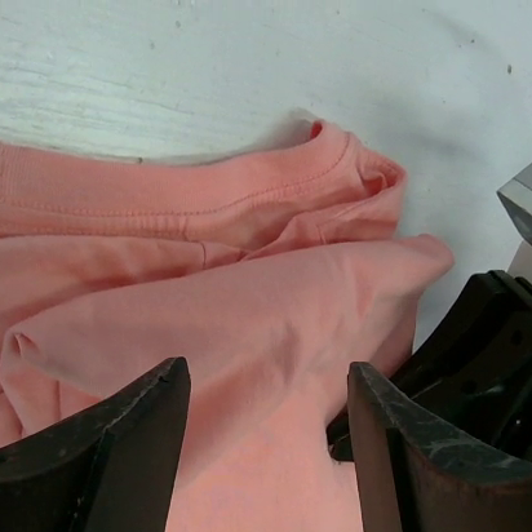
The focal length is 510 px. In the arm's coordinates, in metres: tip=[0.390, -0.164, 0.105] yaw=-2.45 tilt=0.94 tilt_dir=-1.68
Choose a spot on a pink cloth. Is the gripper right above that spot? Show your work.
Pink cloth: at (60, 271)
Where the gripper would land: (174, 332)
Offset right in the image ≈ -0.028 m
Offset up in the image ≈ 0.024 m
Image right, in the arm's axes = (cos(yaw), sin(yaw)) = (cos(-2.45), sin(-2.45)) = (-0.770, -0.638)
Image up, in the arm's axes = (-sin(yaw), cos(yaw)) = (0.638, -0.770)
Move = offset right × image right + offset up × image up = -0.028 × (-0.770, -0.638) + 0.024 × (0.638, -0.770) = (0.037, -0.001) m
Target = tip + move = (0.390, -0.164) + (0.037, -0.001) = (0.427, -0.165) m
Distance to move = √(0.037² + (-0.001)²) = 0.037 m
Lined up (within 0.02 m)? 0.037 ≥ 0.02, so no
